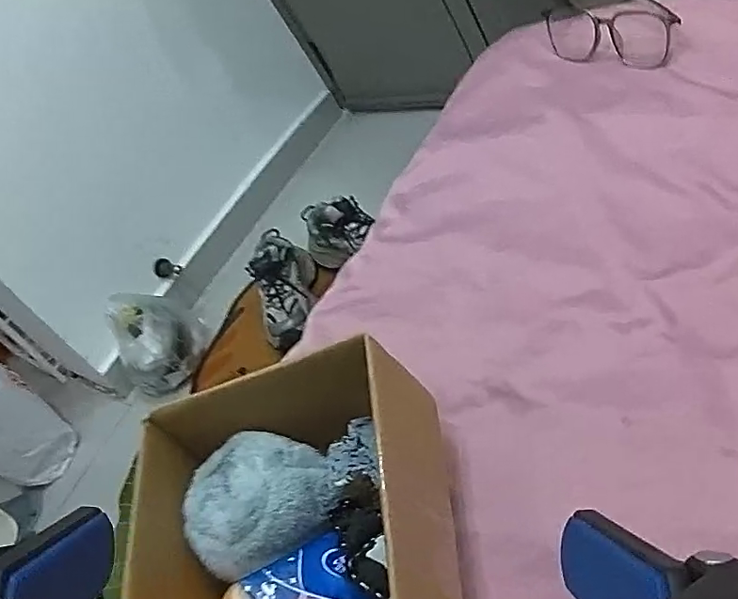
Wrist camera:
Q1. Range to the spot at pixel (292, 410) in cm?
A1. 39.8 cm

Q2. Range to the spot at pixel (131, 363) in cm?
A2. 130.4 cm

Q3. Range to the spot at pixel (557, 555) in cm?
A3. 33.0 cm

